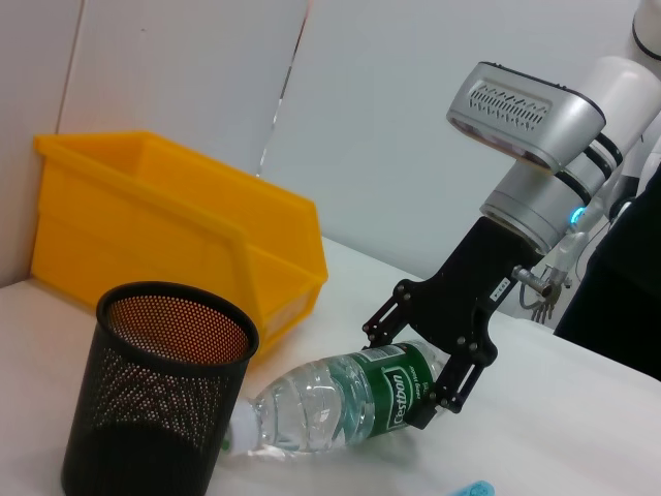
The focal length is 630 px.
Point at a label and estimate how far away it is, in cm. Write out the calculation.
Location: (398, 372)
Edge pixels: (386, 346), (405, 426)
Apparent size = sqrt((405 - 386)^2 + (426 - 346)^2) = 82 px
Real size: about 5.5 cm
Depth = focal length * real size / apparent size = 630 * 5.5 / 82 = 42.3 cm
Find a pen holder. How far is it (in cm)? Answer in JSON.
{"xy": [172, 348], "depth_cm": 36.6}
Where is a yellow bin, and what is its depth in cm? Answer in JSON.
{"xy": [136, 207], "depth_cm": 45.8}
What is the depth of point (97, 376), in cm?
30.6
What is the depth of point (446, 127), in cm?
80.5
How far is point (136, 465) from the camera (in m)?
0.312
